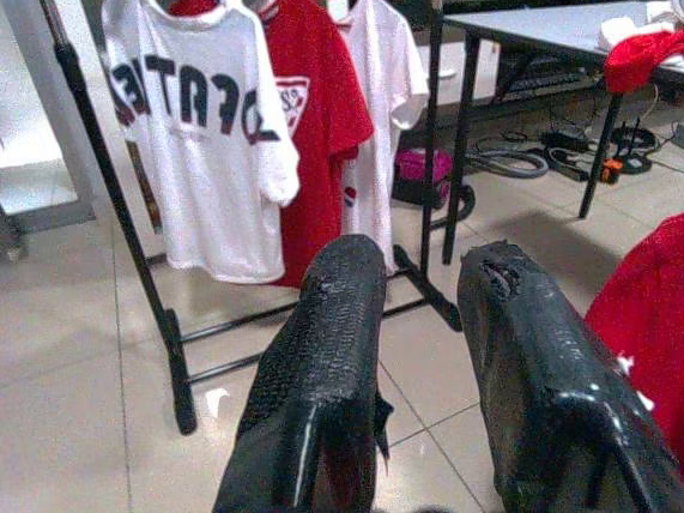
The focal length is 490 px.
Input: what length is the shirt at <189, 78>
Round it.
Output: 0.50 m
Input: What's the as-the-crow-flies distance from the red garment at <631, 60> to the shirt at <189, 78>? Round it.
Output: 0.69 m
Input: The black rack at <174, 339> or the red garment at <631, 60>: which one is farther away from the camera?
Output: the black rack
